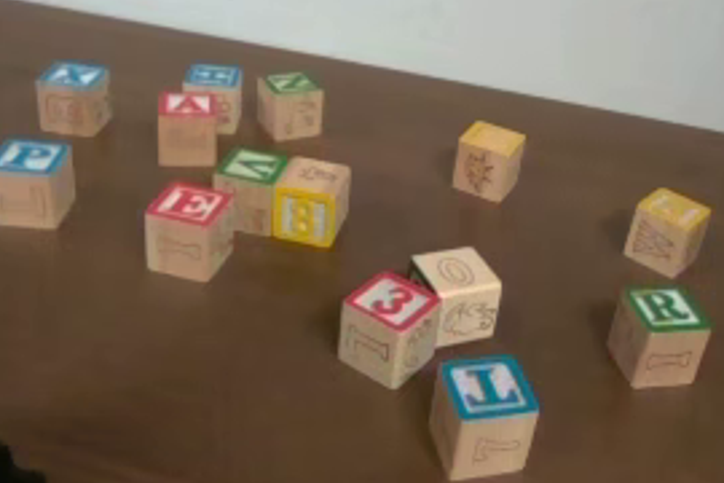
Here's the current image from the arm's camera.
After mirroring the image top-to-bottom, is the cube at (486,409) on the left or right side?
Right

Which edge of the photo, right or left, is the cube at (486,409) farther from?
Left

